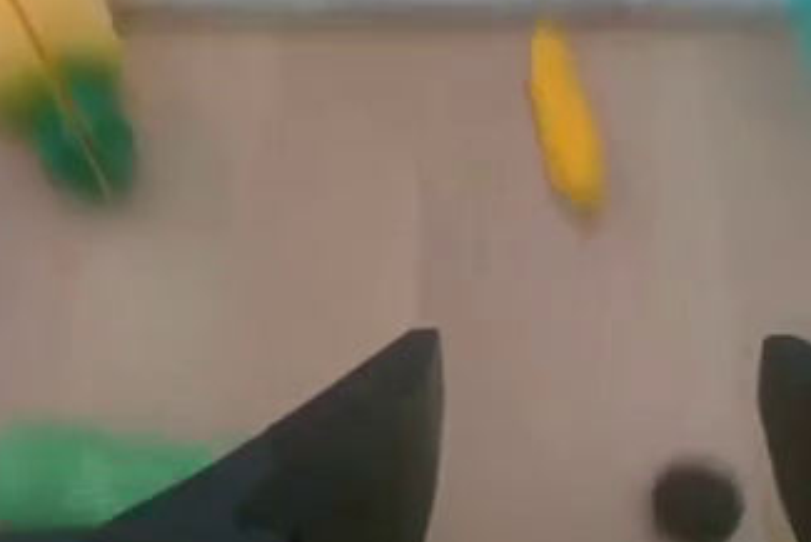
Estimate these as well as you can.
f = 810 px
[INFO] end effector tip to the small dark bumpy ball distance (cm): 12.1
